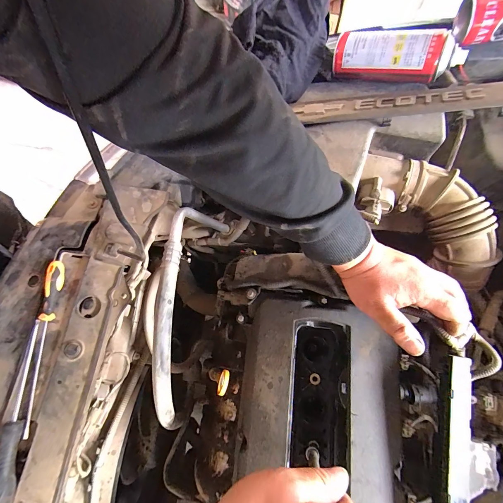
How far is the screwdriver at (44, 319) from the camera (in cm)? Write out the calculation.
Opposite edges: (57, 260), (28, 437)
Actual span across the line of sight ≈ 24.7 cm
Span in the image = √((57 - 28)² + (437 - 260)²) = 179 px
Focal length ≈ 280 px
Depth = focal length × actual span / span in the image = 280 × 24.7 / 179 = 38.6 cm
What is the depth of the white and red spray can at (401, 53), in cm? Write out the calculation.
Opposite edges: (333, 55), (468, 55)
Actual span across the line of sight ≈ 21.0 cm
Span in the image = 468 - 333 = 135 px
Depth = focal length × actual span / span in the image = 280 × 21.0 / 135 = 43.6 cm
